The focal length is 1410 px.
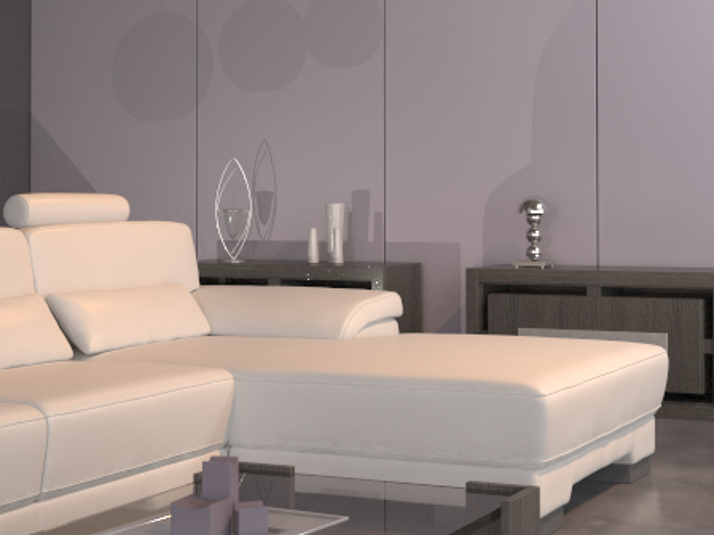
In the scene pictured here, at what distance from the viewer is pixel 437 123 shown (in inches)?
243

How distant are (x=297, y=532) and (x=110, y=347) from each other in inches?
72.9

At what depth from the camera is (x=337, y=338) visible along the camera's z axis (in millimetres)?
4373

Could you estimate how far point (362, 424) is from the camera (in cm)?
364

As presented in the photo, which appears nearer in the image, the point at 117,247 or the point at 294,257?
the point at 117,247

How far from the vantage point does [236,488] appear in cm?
248

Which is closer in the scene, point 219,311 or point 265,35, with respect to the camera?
point 219,311

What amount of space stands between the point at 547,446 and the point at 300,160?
3.30 metres

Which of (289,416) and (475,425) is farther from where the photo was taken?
(289,416)

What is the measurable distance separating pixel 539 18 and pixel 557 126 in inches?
18.5

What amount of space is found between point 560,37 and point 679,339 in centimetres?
143

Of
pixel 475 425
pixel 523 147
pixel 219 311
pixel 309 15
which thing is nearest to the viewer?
pixel 475 425

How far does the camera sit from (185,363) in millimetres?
3930

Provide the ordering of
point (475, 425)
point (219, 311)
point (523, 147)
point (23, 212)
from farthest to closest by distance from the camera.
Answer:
point (523, 147), point (219, 311), point (23, 212), point (475, 425)

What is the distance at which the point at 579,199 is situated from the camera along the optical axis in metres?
5.86

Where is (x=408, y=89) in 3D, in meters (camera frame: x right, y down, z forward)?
(0.23, -0.79, 6.22)

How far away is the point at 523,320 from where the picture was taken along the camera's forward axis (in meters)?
5.56

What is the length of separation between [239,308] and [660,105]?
210 cm

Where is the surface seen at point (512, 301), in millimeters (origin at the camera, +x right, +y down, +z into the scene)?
(615, 136, 5574)

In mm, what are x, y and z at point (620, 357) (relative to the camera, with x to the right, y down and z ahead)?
(739, 253, 3935)

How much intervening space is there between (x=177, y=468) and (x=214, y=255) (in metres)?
3.16

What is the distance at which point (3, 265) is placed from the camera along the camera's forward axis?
13.2ft

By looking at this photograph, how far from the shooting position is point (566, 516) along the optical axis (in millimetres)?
3737
